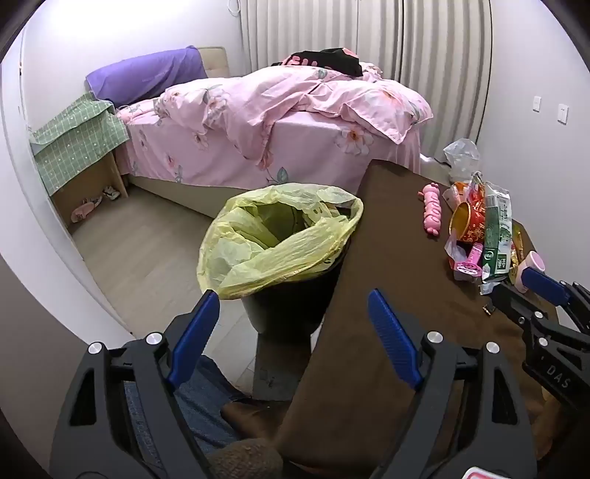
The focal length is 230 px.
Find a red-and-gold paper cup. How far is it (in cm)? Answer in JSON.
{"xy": [468, 221], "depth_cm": 28.6}
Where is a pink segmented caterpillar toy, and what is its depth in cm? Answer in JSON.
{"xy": [433, 210], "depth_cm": 34.4}
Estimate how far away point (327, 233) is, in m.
0.297
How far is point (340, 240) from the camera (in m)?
0.302
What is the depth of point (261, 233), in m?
0.421
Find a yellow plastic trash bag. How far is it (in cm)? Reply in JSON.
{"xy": [271, 235], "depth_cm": 44.3}
